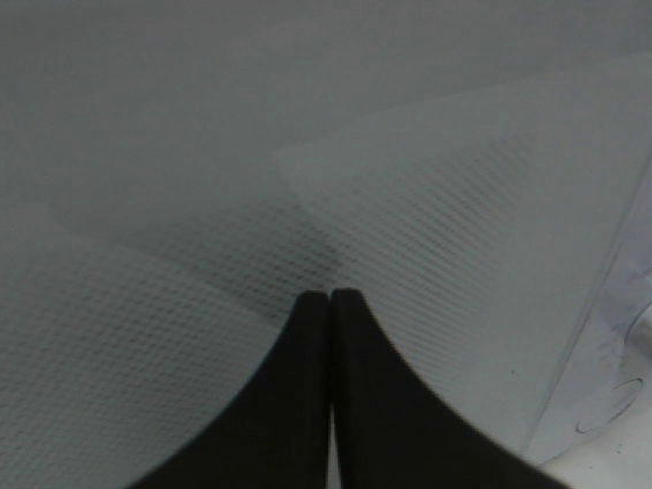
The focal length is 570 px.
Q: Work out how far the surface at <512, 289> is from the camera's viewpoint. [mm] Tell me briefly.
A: The surface at <512, 289> has a depth from the camera of 157 mm.
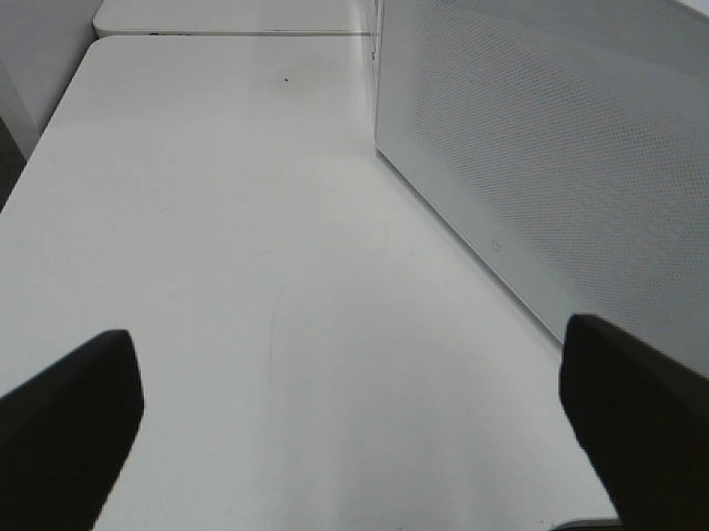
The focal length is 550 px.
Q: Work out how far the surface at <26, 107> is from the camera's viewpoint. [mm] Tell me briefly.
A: The surface at <26, 107> has a depth from the camera of 556 mm.
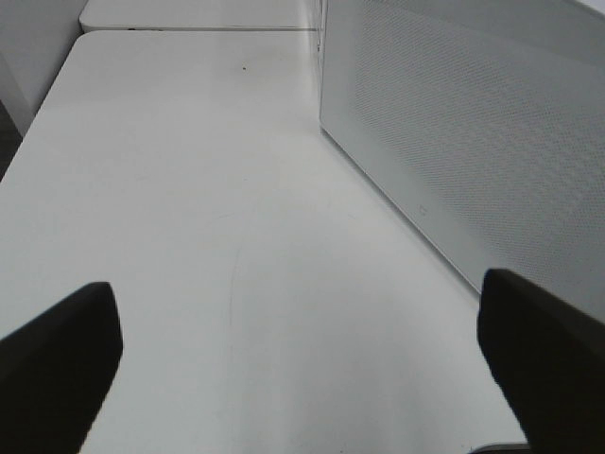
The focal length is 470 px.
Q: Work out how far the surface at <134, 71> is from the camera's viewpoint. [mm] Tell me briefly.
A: The surface at <134, 71> has a depth from the camera of 635 mm.
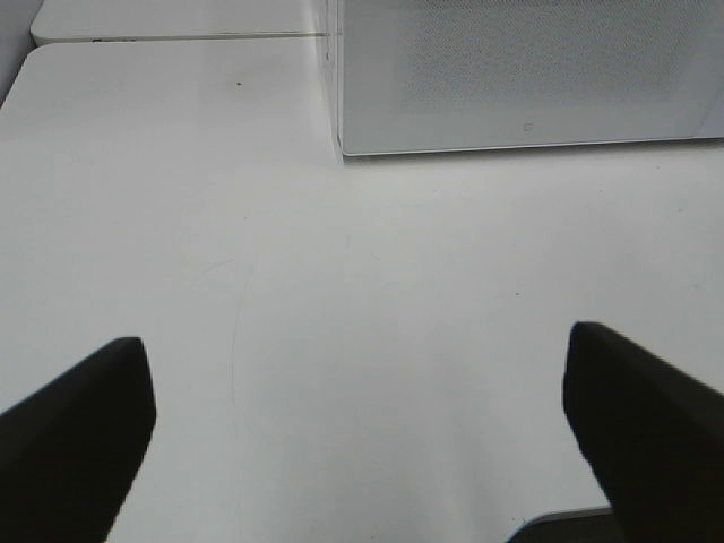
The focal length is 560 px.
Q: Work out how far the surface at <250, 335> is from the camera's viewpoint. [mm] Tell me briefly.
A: The surface at <250, 335> has a depth from the camera of 426 mm.
